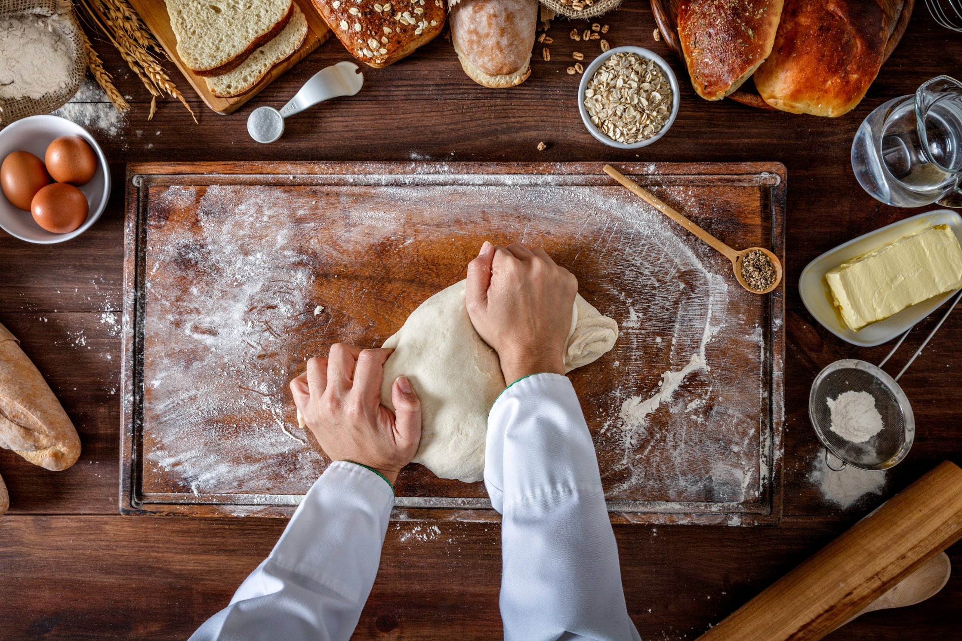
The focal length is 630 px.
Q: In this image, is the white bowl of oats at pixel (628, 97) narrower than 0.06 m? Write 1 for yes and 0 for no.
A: 0
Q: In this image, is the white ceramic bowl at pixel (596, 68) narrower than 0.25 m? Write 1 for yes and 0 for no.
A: 1
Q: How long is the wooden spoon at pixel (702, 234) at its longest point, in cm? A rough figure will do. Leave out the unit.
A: 21
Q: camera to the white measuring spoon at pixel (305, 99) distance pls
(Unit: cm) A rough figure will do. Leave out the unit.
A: 64
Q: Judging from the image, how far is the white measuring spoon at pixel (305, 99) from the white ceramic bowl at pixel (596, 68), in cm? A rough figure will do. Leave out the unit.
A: 29
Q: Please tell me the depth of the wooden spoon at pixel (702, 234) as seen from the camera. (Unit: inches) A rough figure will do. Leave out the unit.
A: 24
